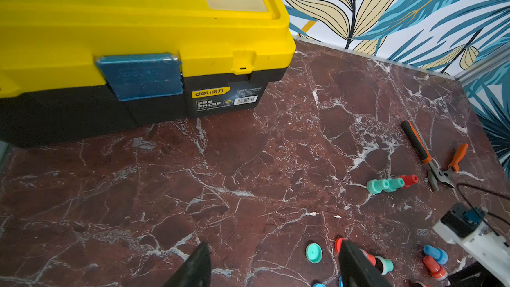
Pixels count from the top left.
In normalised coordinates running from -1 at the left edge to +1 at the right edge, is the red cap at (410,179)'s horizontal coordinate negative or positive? positive
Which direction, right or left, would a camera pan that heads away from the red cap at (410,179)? left
